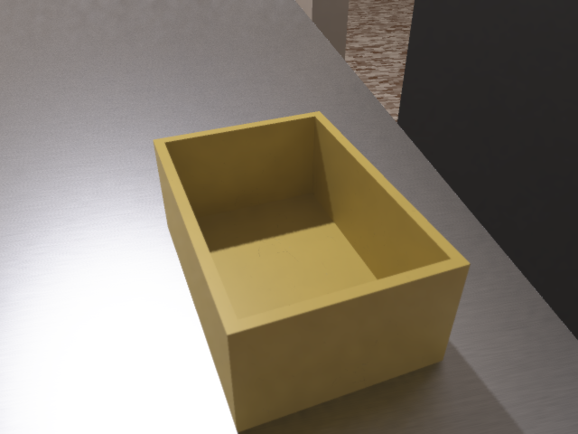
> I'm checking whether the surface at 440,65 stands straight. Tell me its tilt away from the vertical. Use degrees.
0 deg.
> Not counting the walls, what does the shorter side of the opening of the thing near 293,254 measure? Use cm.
12.6 centimeters.
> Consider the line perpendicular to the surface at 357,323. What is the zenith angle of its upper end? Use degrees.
90 deg.
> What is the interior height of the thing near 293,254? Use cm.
7.8 centimeters.
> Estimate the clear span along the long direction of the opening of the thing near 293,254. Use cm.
19.2 centimeters.
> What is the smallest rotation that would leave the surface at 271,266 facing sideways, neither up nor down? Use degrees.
90 deg.
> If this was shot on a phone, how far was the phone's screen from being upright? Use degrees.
37 deg.
